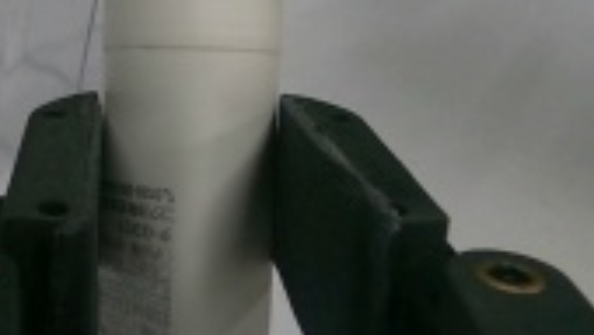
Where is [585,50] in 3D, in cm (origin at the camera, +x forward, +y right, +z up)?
(43.5, 14.7, 6.2)

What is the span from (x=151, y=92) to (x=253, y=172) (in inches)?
0.64

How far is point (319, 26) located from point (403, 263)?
304 millimetres

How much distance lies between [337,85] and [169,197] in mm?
254

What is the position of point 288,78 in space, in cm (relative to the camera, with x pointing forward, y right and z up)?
(33.5, -0.5, 3.9)

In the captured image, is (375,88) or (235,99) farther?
(375,88)

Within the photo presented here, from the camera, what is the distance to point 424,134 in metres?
0.340

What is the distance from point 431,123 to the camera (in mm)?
347

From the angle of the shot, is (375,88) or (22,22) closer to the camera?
(22,22)

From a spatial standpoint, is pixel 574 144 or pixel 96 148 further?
pixel 574 144

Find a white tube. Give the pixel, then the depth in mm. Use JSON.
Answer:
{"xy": [186, 207], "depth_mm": 94}

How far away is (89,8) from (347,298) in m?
0.139

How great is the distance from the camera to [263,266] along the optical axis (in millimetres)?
99

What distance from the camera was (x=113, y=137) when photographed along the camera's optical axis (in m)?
0.096

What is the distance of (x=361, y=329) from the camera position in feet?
0.266

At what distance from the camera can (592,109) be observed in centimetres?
39.5

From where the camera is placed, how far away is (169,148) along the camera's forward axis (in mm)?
92

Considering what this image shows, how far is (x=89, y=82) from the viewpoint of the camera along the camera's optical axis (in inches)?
8.60
